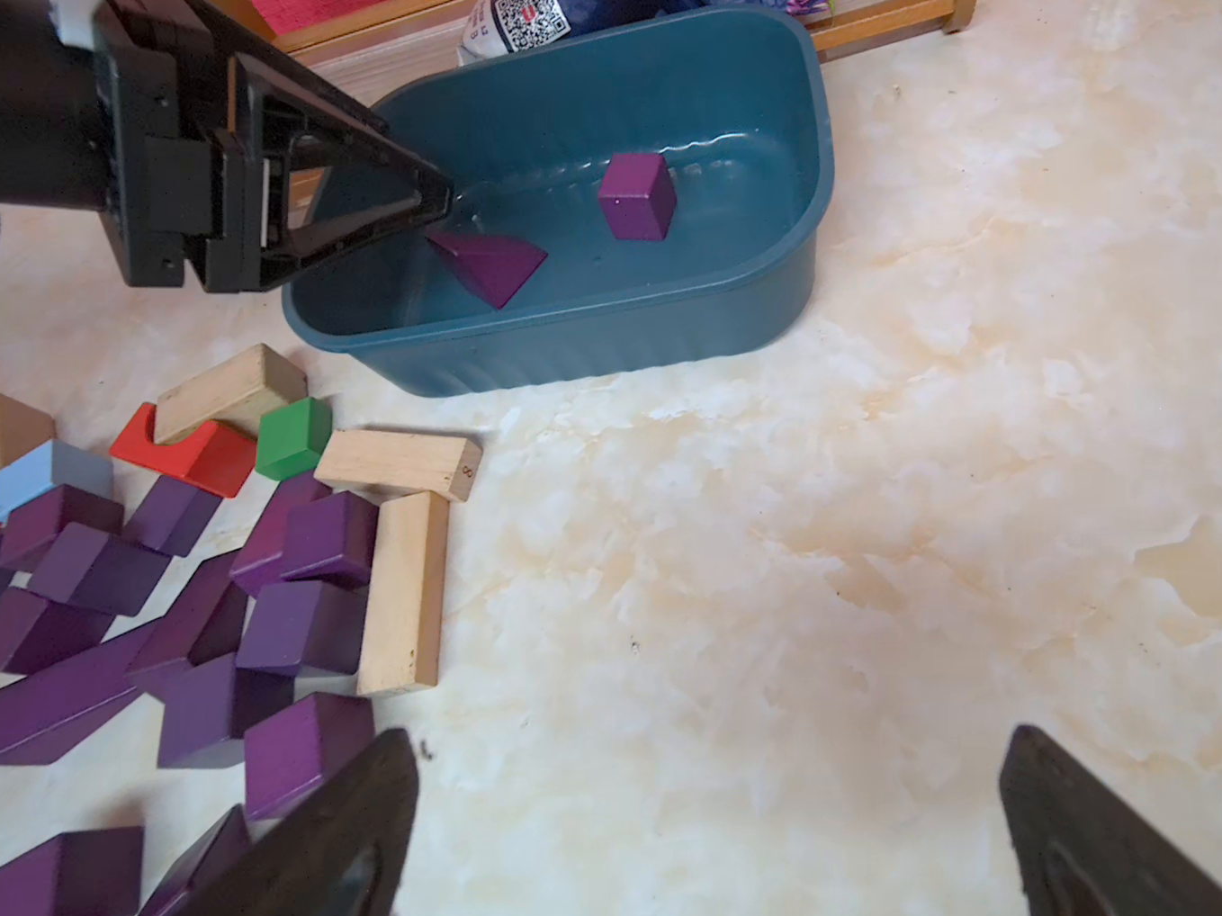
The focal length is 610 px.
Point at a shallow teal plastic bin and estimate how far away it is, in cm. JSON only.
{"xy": [581, 348], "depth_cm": 26.1}
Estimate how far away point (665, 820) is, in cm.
20.3
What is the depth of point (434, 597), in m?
0.251
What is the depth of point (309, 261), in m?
0.219
